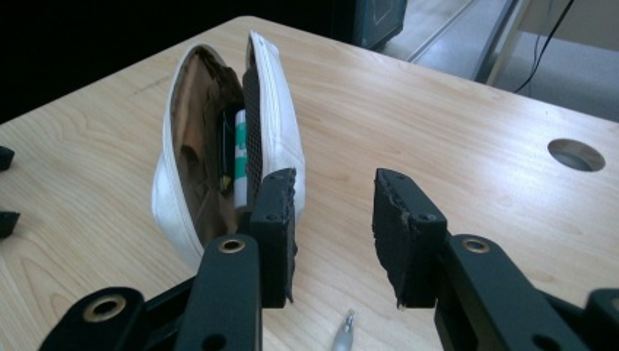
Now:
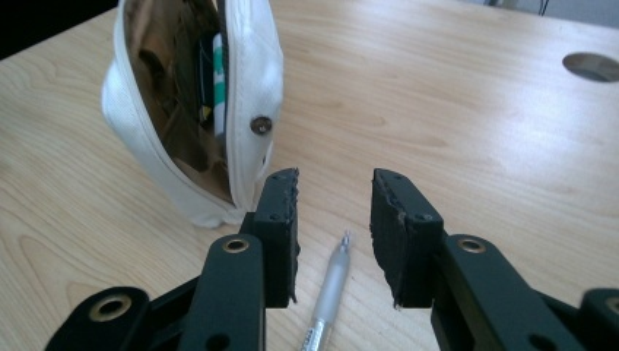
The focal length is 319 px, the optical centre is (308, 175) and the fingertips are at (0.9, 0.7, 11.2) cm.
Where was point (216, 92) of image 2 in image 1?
[237, 166]
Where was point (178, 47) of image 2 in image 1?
[207, 125]
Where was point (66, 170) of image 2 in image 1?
[94, 228]
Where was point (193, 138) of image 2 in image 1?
[217, 215]
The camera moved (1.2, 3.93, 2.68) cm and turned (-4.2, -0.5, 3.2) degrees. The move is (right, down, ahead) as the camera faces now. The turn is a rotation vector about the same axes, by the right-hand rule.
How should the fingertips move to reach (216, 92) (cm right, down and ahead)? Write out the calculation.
In image 1: (237, 166)
Lens distortion: small
Without the rotation = (237, 166) rotated by (4.2, 0.5, -3.2) degrees = (239, 146)
Shift in y = 146 - 92 = 54 px
Pixels from centre = 146 - 175 = -29 px
Depth = (focal length · move down - pixels from centre · move ahead) / shift = (319 · 3.93 - (-29) · 2.68) / 54 = (1253.67 - (-77.72)) / 54 = 1331.39 / 54 = 24.7 cm
Right of the camera = (x - centre x) · depth / focal length = (216 - 308) · 24.7 / 319 = -7.1 cm
Down from the camera = (y - centre y) · depth / focal length = (92 - 175) · 24.7 / 319 = -6.4 cm
From the fingertips = (right, down, depth) - fingertips = (-7.1, -6.4, 24.7) - (0.9, 0.7, 11.2) = (-8.0, -7.1, 13.5) cm
If I closed now, would that point be between the fingertips? no
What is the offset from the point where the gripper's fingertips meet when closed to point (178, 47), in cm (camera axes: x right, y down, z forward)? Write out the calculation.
In image 1: (207, 125)
Lens distortion: small
Without the rotation = (207, 125) rotated by (4.2, 0.5, -3.2) degrees = (205, 107)
Shift in y = 107 - 47 = 60 px
Pixels from centre = 107 - 175 = -68 px
Depth = (focal length · move down - pixels from centre · move ahead) / shift = (319 · 3.93 - (-68) · 2.68) / 60 = (1253.67 - (-182.24)) / 60 = 1435.91 / 60 = 23.9 cm
Right of the camera = (x - centre x) · depth / focal length = (178 - 308) · 23.9 / 319 = -9.7 cm
Down from the camera = (y - centre y) · depth / focal length = (47 - 175) · 23.9 / 319 = -9.6 cm
From the fingertips = (right, down, depth) - fingertips = (-9.7, -9.6, 23.9) - (0.9, 0.7, 11.2) = (-10.6, -10.3, 12.7) cm
If I closed now, would that point be between the fingertips? no
